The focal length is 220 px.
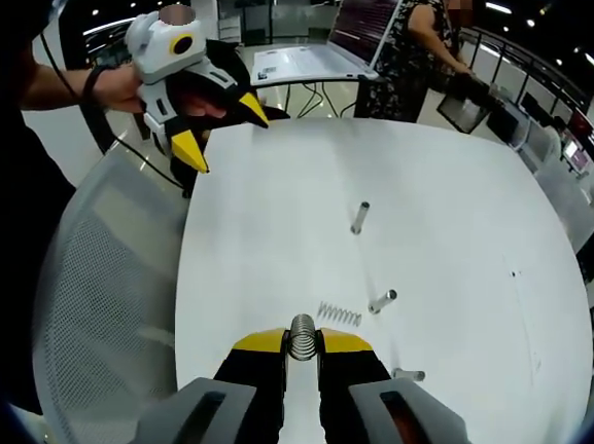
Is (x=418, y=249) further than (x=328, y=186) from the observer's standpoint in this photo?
No

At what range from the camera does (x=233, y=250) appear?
0.958 ft

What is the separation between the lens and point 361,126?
49.2 cm

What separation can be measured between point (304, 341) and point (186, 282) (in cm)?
22.0

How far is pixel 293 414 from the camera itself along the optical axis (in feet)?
0.554

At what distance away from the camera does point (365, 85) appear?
0.548 m

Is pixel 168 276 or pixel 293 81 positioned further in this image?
pixel 293 81

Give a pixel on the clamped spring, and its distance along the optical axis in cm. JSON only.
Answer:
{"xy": [301, 337], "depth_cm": 10.8}

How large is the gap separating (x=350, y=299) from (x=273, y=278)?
0.101 meters

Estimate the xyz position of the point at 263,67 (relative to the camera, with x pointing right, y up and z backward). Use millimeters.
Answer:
(-79, 362, -409)

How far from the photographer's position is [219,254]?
288mm

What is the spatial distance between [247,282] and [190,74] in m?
0.265

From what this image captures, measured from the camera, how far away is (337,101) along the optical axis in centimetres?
221.9

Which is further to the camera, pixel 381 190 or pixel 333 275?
pixel 381 190

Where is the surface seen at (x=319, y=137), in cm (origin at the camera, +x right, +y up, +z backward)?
(4.9, 18.8, -45.5)

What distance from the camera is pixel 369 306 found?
24.5cm

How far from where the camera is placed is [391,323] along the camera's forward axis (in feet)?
0.759

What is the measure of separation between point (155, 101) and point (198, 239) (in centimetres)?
20.5
